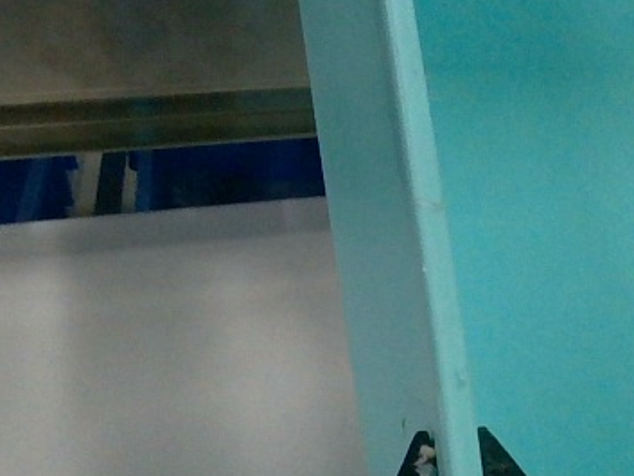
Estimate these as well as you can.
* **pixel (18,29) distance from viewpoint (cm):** 34.6
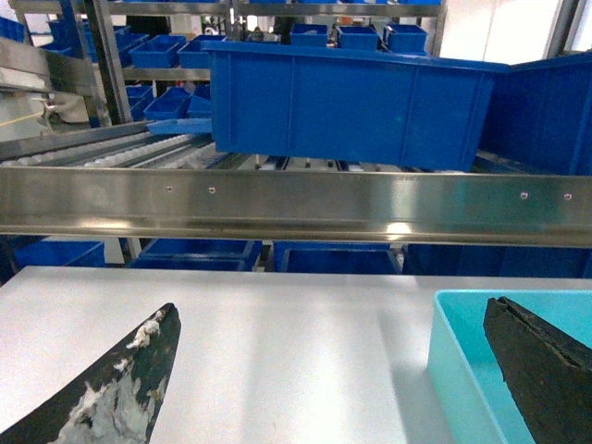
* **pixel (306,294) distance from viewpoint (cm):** 55.9
